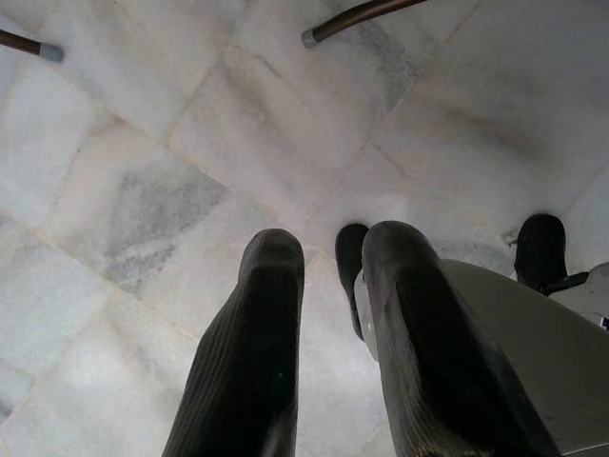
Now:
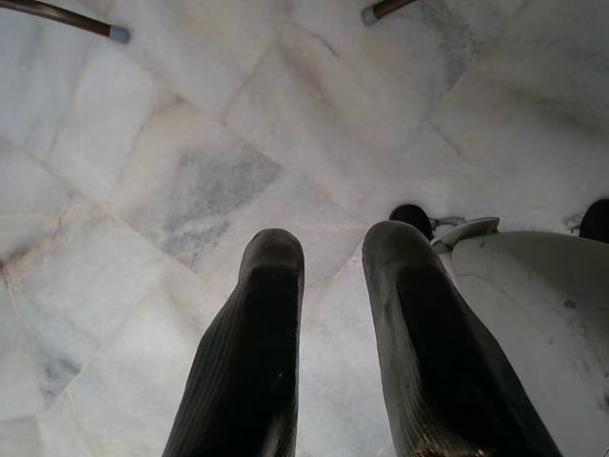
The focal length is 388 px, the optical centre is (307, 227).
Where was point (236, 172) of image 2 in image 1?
[180, 195]
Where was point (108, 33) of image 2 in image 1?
[38, 51]
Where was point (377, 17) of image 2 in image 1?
[317, 40]
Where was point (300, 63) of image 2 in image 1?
[243, 84]
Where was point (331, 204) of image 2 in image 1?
[278, 225]
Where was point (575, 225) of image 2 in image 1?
[512, 239]
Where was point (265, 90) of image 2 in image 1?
[208, 111]
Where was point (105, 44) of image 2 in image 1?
[36, 62]
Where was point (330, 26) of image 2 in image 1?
[272, 47]
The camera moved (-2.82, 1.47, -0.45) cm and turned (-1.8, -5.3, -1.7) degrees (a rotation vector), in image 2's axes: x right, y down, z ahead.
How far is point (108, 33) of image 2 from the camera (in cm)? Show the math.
Same point in image 1: (38, 51)
Lens distortion: small
Without the rotation = (38, 51) rotated by (1.8, 5.3, 1.7) degrees = (90, 39)
Parallax in x = 90 - 108 = -18 px
Pixels from centre = 90 - 307 = -217 px
Depth = (focal length × move right - pixels from centre × move ahead) / parallax = (388 × (-2.82) - (-217) × (-0.45)) / (-18) = (-1094.16 - 97.65) / (-18) = -1191.81 / (-18) = 66.2 cm
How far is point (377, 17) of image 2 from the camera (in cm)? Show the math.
Same point in image 1: (317, 40)
Lens distortion: small
Without the rotation = (317, 40) rotated by (1.8, 5.3, 1.7) degrees = (359, 24)
Parallax in x = 359 - 377 = -18 px
Pixels from centre = 359 - 307 = 52 px
Depth = (focal length × move right - pixels from centre × move ahead) / parallax = (388 × (-2.82) - 52 × (-0.45)) / (-18) = (-1094.16 - (-23.4)) / (-18) = -1070.76 / (-18) = 59.5 cm
